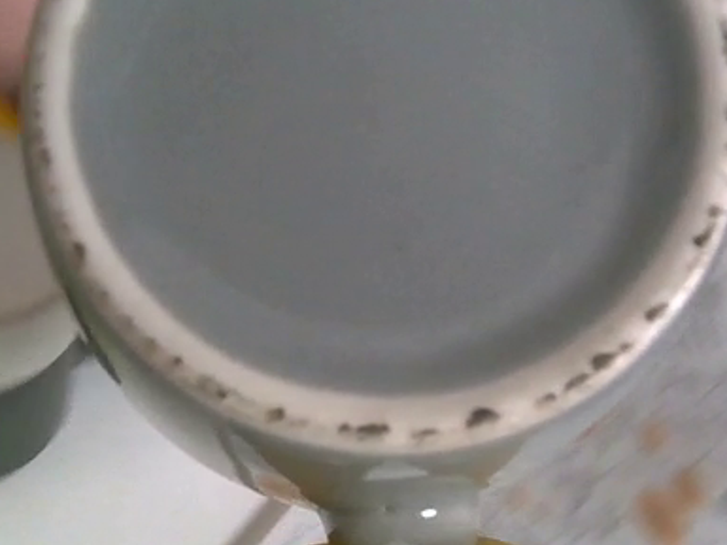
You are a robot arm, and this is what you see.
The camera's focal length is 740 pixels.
**Question:** For this image, determine the depth of the spot at column 348, row 540.
**Answer:** Roughly 67 mm

**Question:** I need to know: is the spot at column 265, row 429 over 70 mm from the camera?
**Answer:** Nope

**Question:** hey which is further back, the spot at column 31, row 340 or the spot at column 548, row 470
**Answer:** The spot at column 548, row 470

**Question:** How long would a straight line from the spot at column 265, row 429 to the spot at column 348, row 540 be?
**Answer:** Roughly 23 mm

**Question:** what is the distance from camera to the spot at column 688, row 378 minus the distance to the spot at column 123, row 97
**Answer:** Roughly 446 mm

**Question:** Depth estimate for the spot at column 510, row 353, please.
**Answer:** Roughly 53 mm

